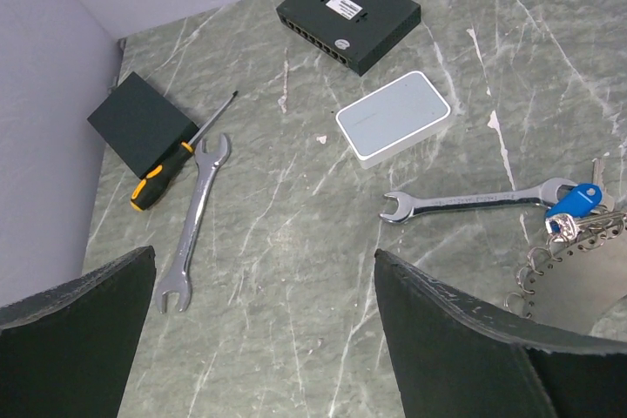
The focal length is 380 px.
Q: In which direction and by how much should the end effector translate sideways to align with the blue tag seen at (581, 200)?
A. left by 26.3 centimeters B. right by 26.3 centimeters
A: B
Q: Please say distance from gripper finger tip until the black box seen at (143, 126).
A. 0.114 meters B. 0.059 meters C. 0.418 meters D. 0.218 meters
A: C
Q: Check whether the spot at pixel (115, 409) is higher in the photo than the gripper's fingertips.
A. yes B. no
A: B
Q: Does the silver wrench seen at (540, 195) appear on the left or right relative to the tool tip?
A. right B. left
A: A
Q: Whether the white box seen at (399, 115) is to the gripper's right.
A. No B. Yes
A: B
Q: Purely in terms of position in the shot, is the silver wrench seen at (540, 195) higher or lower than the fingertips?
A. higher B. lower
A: A
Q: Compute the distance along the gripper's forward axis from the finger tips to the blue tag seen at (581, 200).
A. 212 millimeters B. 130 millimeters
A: B
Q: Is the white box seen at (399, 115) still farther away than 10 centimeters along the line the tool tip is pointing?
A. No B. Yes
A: B
